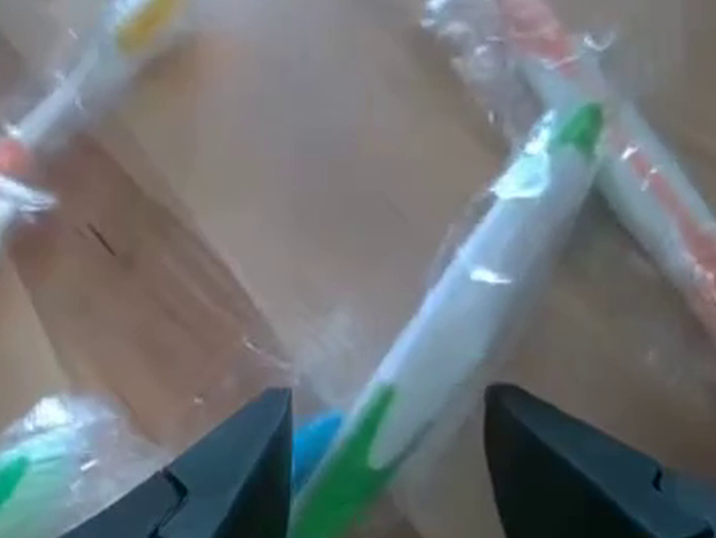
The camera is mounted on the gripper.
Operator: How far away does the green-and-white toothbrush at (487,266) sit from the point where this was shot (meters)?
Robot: 0.110
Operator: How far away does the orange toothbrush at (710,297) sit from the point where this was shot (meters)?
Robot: 0.110
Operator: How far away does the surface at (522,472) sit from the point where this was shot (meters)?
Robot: 0.089
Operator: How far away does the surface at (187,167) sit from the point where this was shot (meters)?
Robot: 0.158
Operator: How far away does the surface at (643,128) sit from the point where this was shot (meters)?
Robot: 0.125
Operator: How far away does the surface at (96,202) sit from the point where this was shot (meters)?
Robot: 0.162
